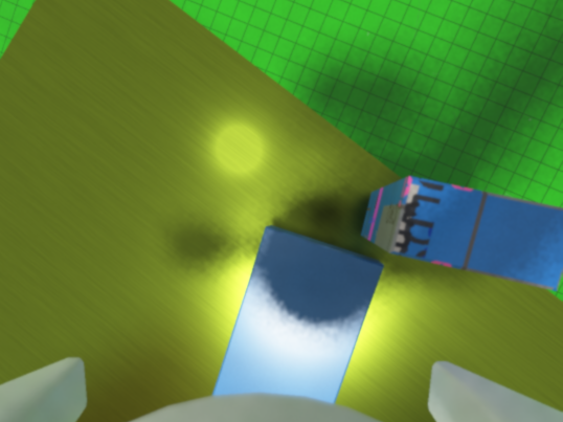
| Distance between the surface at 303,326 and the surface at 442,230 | 3.8 in |
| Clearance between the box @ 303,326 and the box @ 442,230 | 0.4 in |
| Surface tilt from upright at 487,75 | 90° |
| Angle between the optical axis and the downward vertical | 6° |
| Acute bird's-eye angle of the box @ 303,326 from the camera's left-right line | 72° |
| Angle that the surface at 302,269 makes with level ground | 0° |
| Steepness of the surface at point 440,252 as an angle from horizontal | 0° |
